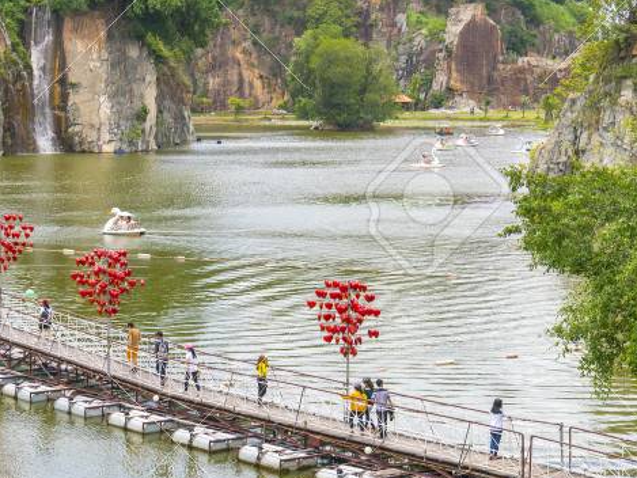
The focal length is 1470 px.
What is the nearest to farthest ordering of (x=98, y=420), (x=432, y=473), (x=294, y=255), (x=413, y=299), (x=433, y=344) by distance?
(x=432, y=473)
(x=98, y=420)
(x=433, y=344)
(x=413, y=299)
(x=294, y=255)

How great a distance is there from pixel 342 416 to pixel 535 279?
24854 mm

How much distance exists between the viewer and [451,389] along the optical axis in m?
39.6

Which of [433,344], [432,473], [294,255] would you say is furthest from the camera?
[294,255]

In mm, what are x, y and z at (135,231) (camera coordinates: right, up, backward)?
(-9084, 355, -72465)

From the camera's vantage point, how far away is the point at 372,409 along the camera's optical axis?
3330 cm

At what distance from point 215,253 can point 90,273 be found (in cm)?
2096

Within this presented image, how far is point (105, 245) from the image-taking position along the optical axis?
226 feet

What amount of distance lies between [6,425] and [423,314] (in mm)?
18429

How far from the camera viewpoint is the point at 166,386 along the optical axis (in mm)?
37025

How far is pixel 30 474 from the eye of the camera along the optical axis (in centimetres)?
3210

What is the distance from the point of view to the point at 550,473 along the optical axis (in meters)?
29.9

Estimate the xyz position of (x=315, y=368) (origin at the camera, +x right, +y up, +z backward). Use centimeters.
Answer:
(-11, -363, -4185)

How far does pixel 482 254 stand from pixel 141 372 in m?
30.5

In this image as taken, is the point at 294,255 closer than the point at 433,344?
No

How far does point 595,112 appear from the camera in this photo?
78.3 metres

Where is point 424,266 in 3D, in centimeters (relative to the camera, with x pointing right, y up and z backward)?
(436, -113, -6219)

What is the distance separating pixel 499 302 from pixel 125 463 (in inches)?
925

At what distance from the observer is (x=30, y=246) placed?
6849 cm

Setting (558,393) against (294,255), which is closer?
(558,393)

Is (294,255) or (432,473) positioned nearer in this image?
(432,473)

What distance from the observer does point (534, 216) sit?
38.9m

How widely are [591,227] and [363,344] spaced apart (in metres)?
11.8
